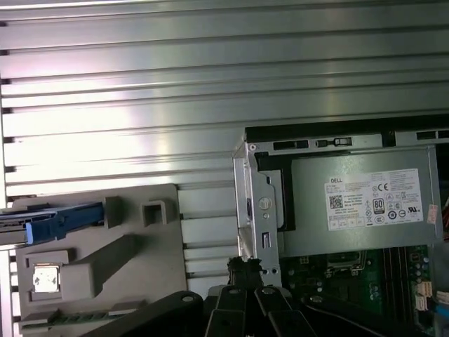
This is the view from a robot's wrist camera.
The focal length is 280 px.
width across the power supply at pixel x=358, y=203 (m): 0.077
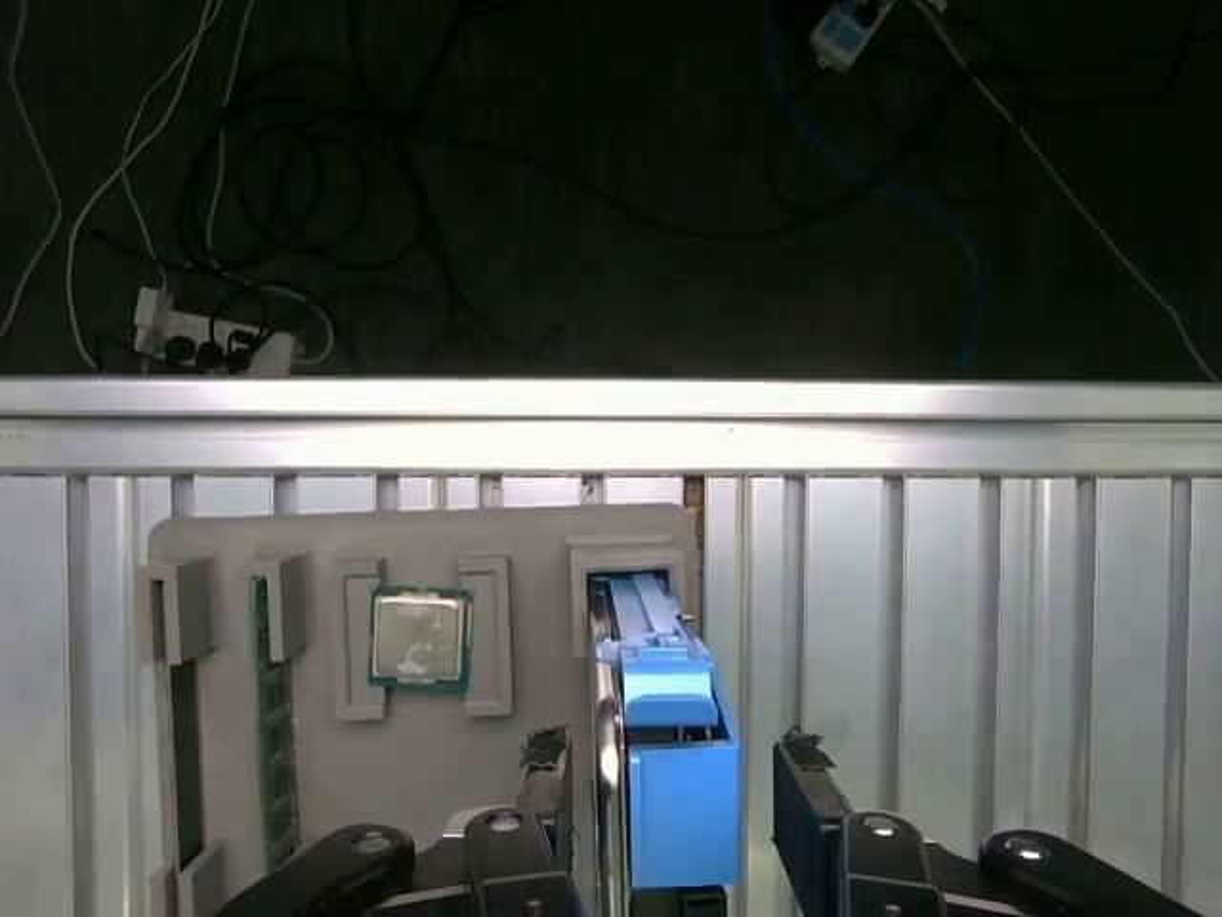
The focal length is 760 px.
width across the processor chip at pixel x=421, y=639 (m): 0.035
